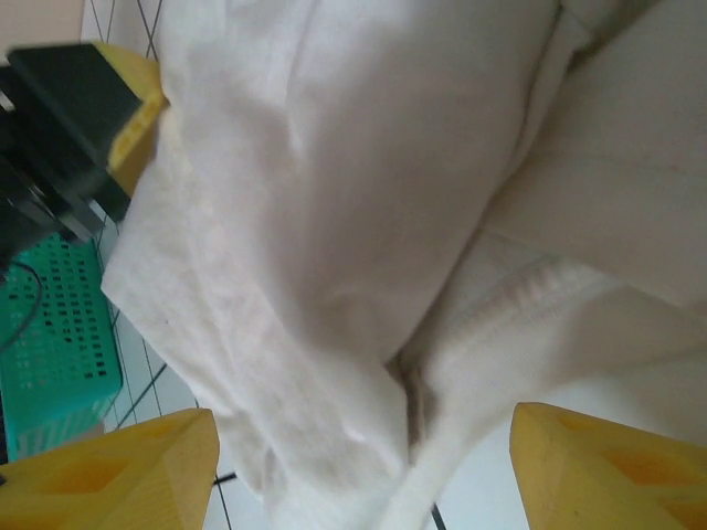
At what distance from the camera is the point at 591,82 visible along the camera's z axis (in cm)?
9.6

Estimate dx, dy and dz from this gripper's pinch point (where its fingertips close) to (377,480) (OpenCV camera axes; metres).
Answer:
(0.005, 0.029, 0.038)

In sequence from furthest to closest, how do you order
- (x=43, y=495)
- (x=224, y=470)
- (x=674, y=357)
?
(x=224, y=470) > (x=674, y=357) > (x=43, y=495)

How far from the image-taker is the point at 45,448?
1.629 ft

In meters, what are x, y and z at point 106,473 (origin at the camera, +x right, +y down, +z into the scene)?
(-0.041, 0.034, 0.071)

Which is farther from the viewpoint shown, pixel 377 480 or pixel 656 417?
pixel 377 480

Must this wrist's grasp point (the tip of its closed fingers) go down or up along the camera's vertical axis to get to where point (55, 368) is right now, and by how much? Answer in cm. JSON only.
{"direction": "down", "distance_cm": 6.7}

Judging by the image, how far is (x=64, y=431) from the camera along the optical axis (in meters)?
0.497

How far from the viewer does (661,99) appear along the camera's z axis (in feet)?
0.284

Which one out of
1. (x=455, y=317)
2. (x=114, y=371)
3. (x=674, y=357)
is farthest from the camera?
(x=114, y=371)

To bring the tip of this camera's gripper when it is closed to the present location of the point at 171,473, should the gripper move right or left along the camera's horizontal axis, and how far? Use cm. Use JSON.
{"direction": "left", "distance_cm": 3.3}

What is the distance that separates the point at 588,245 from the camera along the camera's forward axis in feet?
0.326

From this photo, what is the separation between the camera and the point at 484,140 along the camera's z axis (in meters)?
0.098

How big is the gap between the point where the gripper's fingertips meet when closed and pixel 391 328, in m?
0.032

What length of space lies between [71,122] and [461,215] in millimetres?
184

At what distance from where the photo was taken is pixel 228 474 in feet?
0.927

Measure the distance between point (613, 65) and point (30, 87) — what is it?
0.728 ft

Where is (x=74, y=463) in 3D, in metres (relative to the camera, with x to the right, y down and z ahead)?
(-0.045, 0.031, 0.070)

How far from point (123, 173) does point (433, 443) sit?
23.0cm

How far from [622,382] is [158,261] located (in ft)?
0.702

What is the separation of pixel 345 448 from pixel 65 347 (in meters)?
0.445

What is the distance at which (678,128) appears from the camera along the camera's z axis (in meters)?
0.085

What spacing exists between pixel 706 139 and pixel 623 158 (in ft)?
0.046

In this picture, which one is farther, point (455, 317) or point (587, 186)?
point (455, 317)

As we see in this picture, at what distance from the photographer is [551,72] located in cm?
9.4

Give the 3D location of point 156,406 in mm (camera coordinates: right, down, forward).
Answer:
(-178, 124, 393)

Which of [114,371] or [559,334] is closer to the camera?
[559,334]
